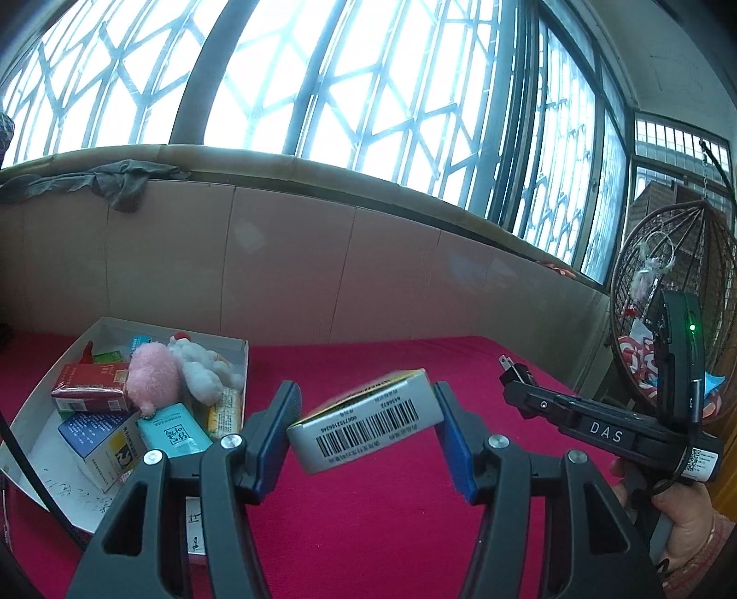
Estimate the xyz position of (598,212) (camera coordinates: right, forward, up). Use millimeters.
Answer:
(1553, 1326, 662)

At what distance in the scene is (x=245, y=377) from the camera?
0.304 metres

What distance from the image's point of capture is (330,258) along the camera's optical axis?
1.515ft

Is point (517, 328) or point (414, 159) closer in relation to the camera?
point (414, 159)

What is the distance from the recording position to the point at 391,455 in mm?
299

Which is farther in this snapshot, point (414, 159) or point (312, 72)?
point (414, 159)

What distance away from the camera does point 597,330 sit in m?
1.541

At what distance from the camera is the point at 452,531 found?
0.678ft

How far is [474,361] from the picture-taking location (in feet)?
1.922

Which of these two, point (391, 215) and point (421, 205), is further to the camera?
point (421, 205)

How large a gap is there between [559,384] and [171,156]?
88.1 centimetres

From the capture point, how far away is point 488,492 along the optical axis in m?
0.060

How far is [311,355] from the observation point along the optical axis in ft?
1.533

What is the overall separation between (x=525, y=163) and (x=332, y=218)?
0.725m

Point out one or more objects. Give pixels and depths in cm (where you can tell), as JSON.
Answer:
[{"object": "white plush toy", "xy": [198, 368], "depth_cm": 23.2}, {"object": "teal packet", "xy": [172, 430], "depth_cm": 17.7}, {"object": "yellow-and-white carton", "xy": [369, 421], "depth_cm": 9.1}, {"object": "red carton", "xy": [87, 392]}, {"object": "pink plush toy", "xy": [151, 373], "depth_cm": 19.2}, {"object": "white storage box", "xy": [232, 343], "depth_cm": 37.3}]

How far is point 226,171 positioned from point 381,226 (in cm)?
27.8

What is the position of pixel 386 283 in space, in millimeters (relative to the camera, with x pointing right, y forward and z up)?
(40, 535, 54)

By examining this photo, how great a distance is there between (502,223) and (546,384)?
1.706ft
